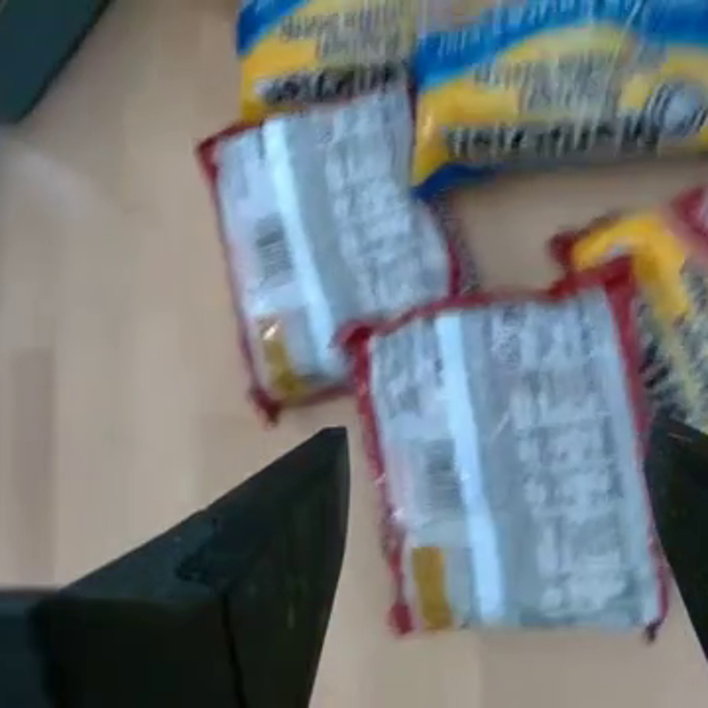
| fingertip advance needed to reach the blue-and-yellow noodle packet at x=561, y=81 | 155mm |
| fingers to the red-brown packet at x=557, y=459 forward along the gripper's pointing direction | 97mm |
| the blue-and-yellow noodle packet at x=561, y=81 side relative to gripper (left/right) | Right |
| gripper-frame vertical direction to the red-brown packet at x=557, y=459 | Down |
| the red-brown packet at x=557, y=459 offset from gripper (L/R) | Right by 33mm |
